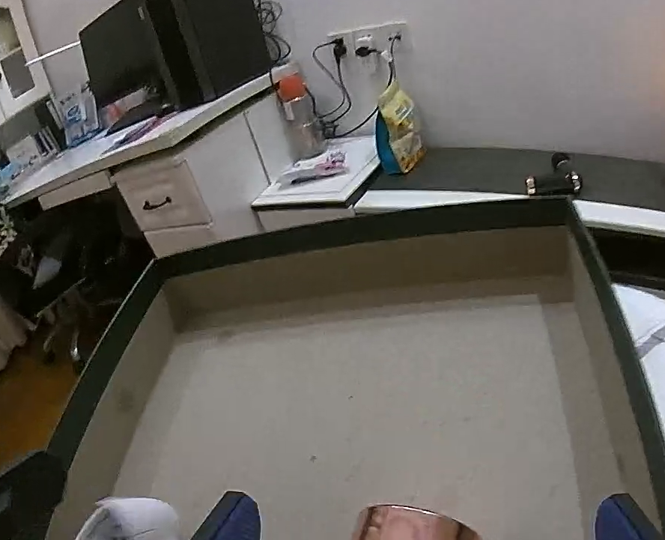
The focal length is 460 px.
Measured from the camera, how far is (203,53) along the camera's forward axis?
1.11 metres

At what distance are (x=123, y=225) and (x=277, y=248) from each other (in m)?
2.01

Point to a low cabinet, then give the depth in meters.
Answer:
(659, 214), 0.795 meters

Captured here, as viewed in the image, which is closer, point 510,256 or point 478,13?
point 510,256

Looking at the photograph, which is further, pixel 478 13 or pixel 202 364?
pixel 478 13

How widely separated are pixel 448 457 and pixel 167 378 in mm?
197

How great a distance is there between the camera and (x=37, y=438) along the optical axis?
1.47 meters

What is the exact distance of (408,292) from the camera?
283 mm

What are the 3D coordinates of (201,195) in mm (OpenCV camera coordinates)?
(-325, -192, 1103)

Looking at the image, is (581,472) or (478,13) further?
(478,13)

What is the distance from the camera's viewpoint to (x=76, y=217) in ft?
5.66

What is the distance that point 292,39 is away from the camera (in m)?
1.31

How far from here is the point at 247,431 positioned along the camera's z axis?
0.24m

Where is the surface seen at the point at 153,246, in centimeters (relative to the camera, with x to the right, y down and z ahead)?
(-52.3, -9.0, 128.9)

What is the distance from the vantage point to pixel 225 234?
1.19m

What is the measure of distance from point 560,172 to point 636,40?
0.42 metres

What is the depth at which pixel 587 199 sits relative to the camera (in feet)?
2.93

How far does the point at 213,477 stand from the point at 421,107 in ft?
4.03
